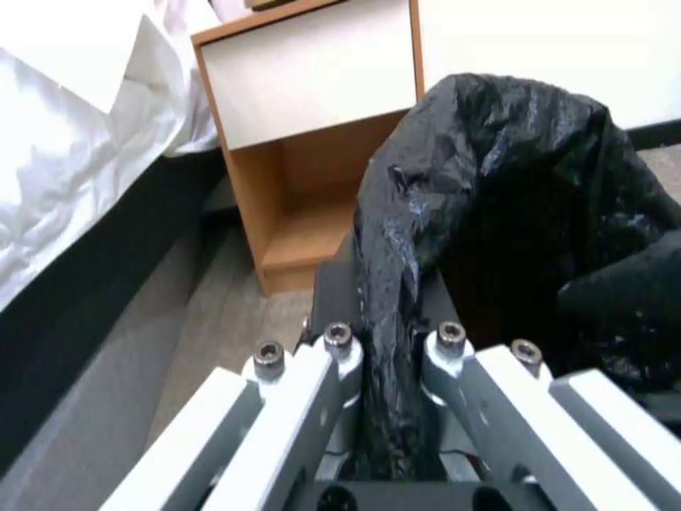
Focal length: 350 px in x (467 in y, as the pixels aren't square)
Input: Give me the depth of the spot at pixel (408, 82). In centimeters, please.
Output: 59.0
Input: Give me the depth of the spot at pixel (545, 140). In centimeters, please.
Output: 14.9
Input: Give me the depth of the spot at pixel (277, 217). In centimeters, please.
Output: 90.3
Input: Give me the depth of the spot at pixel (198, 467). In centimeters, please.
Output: 6.7
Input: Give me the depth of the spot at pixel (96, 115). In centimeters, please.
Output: 40.9
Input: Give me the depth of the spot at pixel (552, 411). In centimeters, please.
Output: 6.7
